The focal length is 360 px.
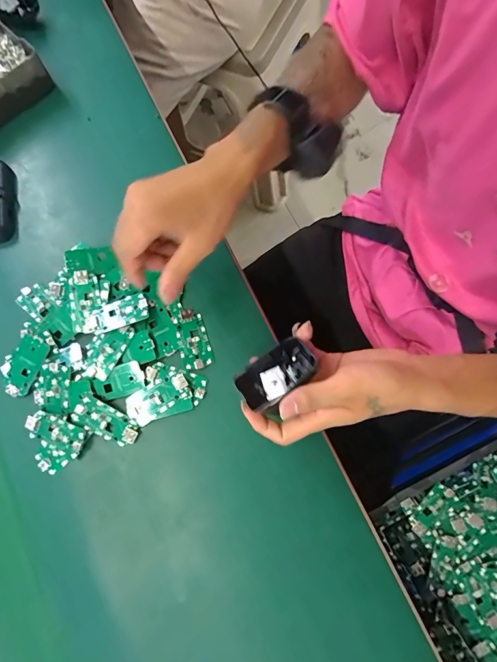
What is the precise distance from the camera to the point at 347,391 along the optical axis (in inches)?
11.02

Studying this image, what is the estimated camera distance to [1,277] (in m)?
0.44

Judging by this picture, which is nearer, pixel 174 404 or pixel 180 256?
pixel 180 256

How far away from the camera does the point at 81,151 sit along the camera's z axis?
1.533 feet

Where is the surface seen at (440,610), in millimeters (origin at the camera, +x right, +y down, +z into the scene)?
(213, 310, 403)

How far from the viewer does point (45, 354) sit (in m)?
0.37

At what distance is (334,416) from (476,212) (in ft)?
0.67

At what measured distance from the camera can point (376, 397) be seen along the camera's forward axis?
0.916 ft

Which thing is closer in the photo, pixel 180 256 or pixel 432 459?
pixel 180 256

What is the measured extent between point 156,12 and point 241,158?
578 mm

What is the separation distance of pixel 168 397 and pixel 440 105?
337 millimetres

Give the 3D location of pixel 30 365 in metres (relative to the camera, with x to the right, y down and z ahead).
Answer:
(-0.225, 0.036, 0.374)

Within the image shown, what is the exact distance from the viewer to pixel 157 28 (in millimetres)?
667

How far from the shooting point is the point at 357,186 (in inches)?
21.95

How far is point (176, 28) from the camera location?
67.0cm

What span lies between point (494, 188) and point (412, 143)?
110mm

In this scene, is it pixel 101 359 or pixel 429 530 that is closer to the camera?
pixel 101 359

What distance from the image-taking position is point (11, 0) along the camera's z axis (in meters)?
0.49

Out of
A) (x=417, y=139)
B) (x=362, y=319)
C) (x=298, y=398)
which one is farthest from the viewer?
(x=362, y=319)

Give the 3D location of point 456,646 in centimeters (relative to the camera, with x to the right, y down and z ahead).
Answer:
(22.7, 34.3, 39.5)

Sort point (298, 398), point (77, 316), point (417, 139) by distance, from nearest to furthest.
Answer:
point (298, 398)
point (417, 139)
point (77, 316)

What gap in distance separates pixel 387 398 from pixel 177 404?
0.646 feet
